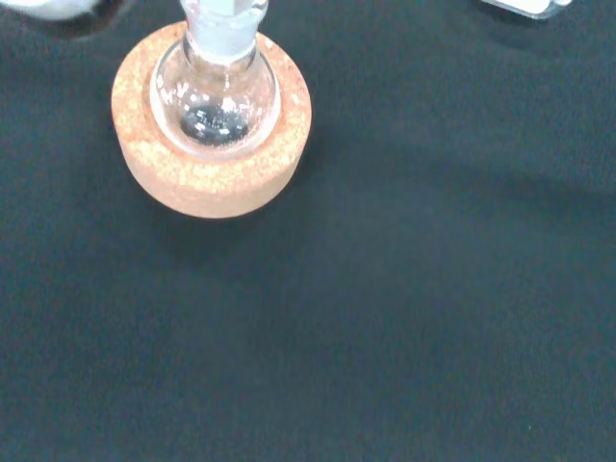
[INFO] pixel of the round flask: <217, 98>
